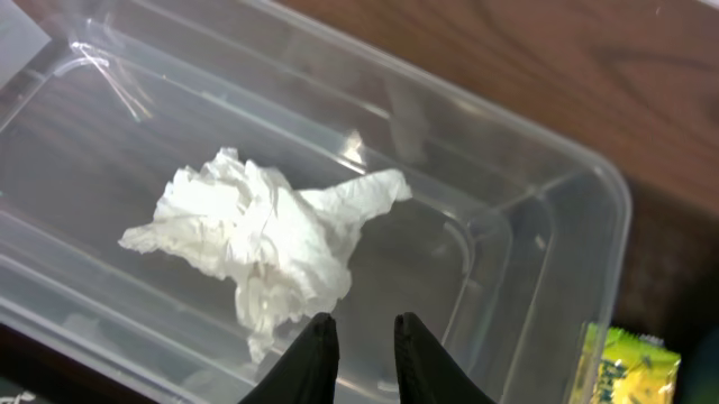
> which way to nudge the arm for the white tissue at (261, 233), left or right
Left
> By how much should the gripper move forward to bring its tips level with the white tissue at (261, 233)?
3.1 inches
